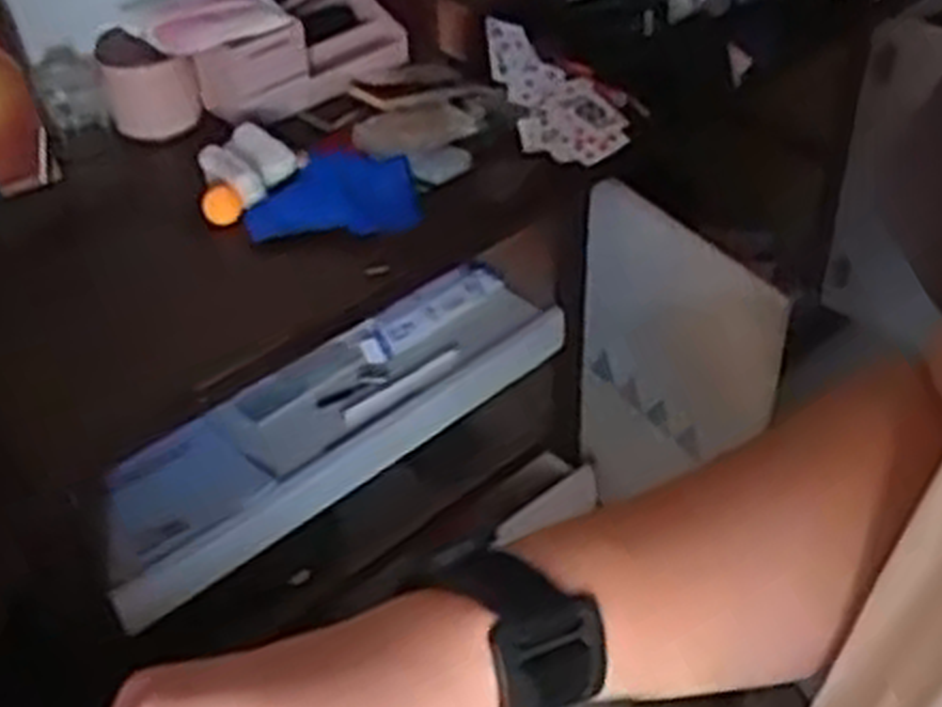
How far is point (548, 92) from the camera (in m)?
1.45
